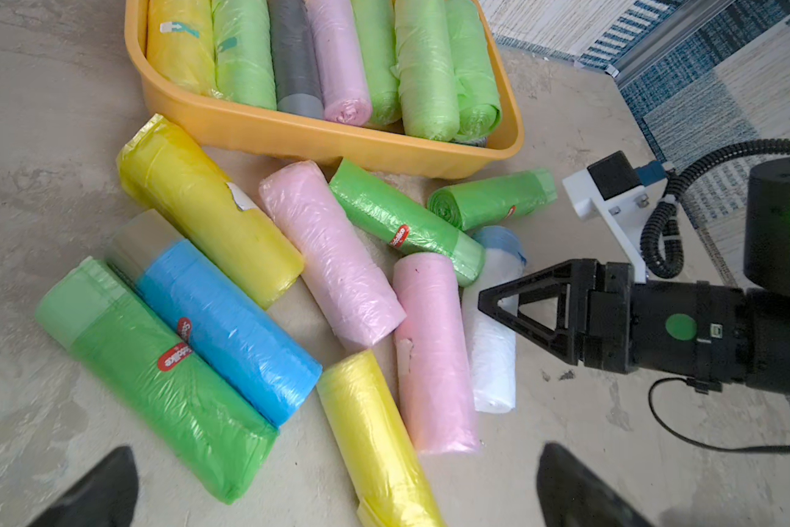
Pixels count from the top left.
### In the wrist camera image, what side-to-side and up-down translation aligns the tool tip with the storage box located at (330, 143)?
0.8 cm left / 0.1 cm up

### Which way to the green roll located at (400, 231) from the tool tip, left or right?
right

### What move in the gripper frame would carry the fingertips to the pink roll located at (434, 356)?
6.6 cm right / 11.9 cm down / 15.8 cm forward

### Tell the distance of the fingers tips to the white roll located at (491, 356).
25.9 cm

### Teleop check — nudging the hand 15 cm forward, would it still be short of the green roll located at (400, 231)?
yes

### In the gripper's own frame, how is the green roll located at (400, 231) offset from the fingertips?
4.9 cm right / 6.5 cm down / 23.4 cm forward

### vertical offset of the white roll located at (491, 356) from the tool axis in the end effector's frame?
14.1 cm down

